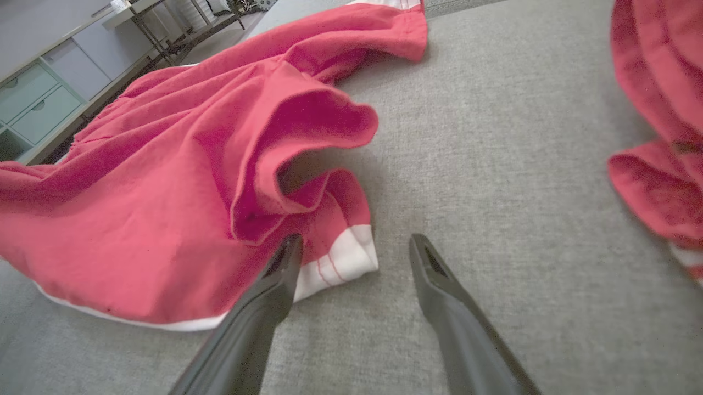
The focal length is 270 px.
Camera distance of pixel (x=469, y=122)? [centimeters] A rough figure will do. It's roughly 13 centimeters from the lens.
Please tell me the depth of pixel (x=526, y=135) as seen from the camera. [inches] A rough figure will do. Looks like 5 inches.
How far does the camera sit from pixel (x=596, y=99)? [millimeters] I'd say 117 millimeters.
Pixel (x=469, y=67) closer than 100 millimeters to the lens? No
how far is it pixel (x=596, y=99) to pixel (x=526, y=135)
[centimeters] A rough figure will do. 4 centimeters or so.
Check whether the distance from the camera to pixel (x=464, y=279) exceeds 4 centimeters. Yes
